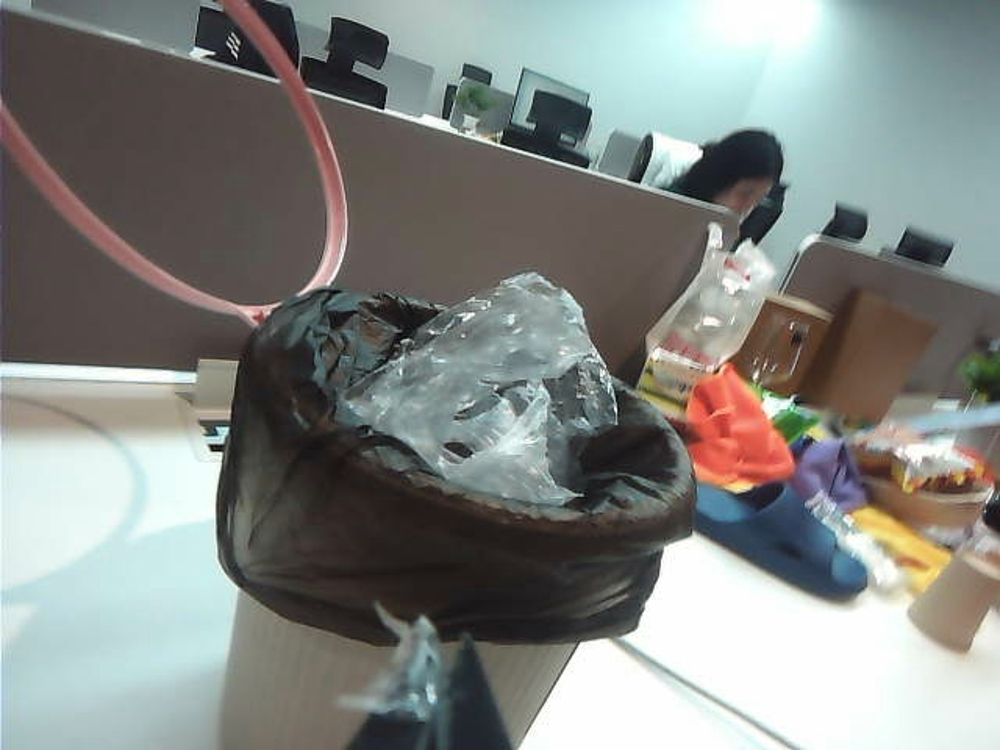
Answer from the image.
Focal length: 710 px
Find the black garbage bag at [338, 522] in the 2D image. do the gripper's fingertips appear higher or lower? Lower.
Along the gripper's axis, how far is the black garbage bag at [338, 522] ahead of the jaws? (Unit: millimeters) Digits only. 160
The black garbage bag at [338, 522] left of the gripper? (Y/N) Y.
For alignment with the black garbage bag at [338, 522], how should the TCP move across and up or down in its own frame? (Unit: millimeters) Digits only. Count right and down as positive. [-64, 114]
